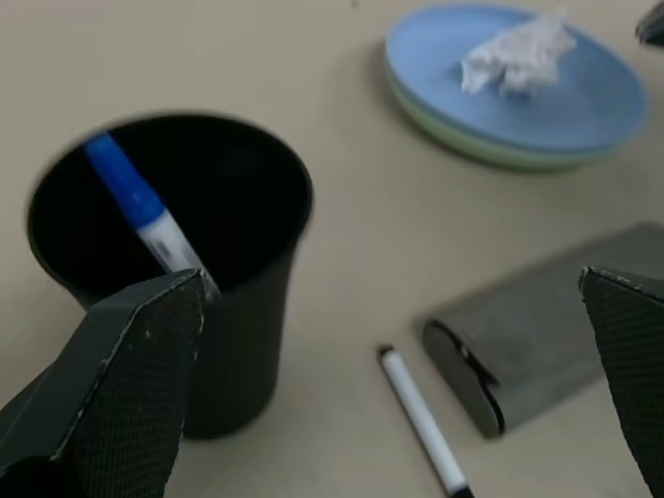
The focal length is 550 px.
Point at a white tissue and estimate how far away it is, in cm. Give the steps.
Location: (519, 59)
Endpoints: (461, 85), (573, 39)
Size in pixels = √((573 - 461)² + (85 - 39)²) = 121 px
Physical size ≈ 8.1 cm
Depth = focal length × physical size / size in pixels = 550 × 8.1 / 121 = 36.8 cm
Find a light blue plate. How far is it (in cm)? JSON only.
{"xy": [585, 115], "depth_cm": 37.2}
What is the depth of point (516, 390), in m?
0.22
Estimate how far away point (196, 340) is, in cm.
9.8
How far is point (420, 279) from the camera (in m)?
0.28
